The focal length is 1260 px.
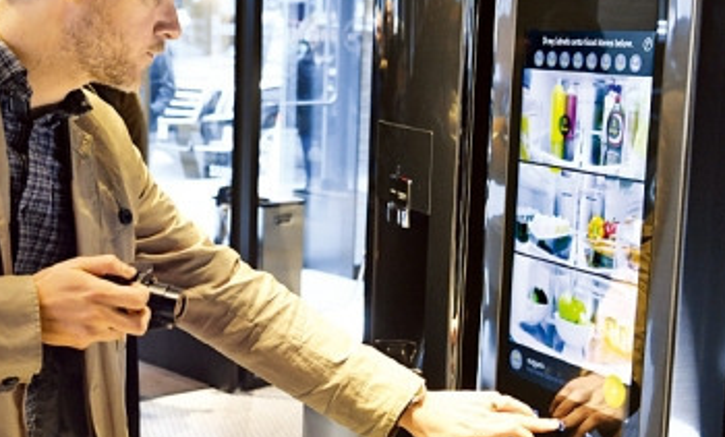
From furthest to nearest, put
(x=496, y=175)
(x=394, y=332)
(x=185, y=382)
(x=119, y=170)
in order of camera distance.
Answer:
(x=185, y=382)
(x=394, y=332)
(x=496, y=175)
(x=119, y=170)

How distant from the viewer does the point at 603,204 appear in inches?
74.2

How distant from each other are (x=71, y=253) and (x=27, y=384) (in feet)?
0.58

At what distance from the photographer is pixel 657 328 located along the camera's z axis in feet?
5.82

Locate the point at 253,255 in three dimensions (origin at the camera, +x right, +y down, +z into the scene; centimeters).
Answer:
(-45, 16, 523)

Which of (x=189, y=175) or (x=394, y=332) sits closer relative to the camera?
(x=394, y=332)

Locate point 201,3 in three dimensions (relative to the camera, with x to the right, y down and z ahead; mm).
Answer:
(-702, -942, 5490)

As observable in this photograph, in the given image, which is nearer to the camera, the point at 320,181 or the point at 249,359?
the point at 249,359

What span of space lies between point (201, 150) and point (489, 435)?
3.95 meters

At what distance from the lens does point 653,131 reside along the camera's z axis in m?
1.77

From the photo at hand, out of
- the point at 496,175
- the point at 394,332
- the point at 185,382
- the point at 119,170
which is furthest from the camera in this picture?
the point at 185,382

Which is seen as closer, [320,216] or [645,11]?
[645,11]

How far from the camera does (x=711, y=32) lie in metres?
1.70

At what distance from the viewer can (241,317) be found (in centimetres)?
184

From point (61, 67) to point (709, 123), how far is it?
2.82 feet

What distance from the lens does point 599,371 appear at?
1.93 meters

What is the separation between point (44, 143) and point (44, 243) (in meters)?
0.13

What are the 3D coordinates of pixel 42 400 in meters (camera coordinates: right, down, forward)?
(-0.43, 0.25, 1.70)

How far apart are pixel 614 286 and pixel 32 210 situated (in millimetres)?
852

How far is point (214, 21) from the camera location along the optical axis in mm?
5487

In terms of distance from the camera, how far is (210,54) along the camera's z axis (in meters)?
5.50

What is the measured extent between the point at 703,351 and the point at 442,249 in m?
0.65

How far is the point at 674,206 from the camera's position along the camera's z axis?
5.68ft
